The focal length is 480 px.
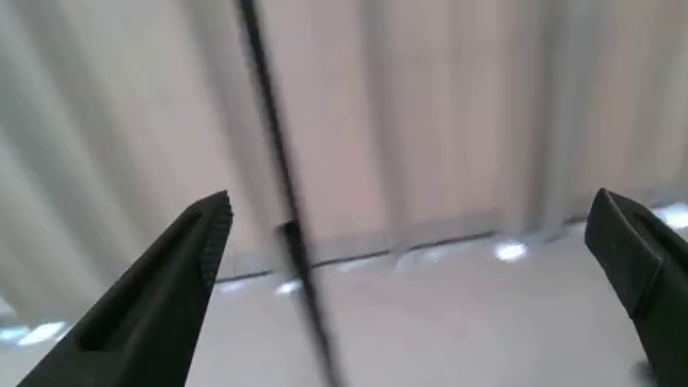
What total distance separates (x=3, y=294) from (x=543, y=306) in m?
1.65

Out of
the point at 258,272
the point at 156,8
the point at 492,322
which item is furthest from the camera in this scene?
the point at 258,272

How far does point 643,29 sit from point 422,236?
34.76 inches

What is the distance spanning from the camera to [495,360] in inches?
48.80

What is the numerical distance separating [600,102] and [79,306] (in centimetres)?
175.2

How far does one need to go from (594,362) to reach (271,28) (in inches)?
46.96

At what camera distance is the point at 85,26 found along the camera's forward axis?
1189 mm

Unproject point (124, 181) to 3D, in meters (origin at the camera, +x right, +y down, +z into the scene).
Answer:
(-0.643, -0.034, 1.425)

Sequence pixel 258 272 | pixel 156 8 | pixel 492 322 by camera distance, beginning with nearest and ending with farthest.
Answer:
pixel 156 8 < pixel 492 322 < pixel 258 272

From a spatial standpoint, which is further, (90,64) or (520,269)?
(520,269)

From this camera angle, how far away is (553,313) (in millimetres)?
1328

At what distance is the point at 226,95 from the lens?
1.28 m

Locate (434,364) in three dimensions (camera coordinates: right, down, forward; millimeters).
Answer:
(247, 469, 1257)

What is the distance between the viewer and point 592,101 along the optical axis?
1368mm

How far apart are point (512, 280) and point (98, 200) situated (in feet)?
4.20

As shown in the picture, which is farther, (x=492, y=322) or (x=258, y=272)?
(x=258, y=272)

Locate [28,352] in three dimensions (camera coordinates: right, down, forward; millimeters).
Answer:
(-1000, 507, 1521)

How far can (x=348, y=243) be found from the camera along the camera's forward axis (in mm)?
1613

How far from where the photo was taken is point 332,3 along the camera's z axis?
1.17 m

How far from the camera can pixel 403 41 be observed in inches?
48.51

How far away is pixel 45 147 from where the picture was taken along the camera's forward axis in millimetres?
1322

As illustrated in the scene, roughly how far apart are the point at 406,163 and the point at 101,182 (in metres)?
0.89
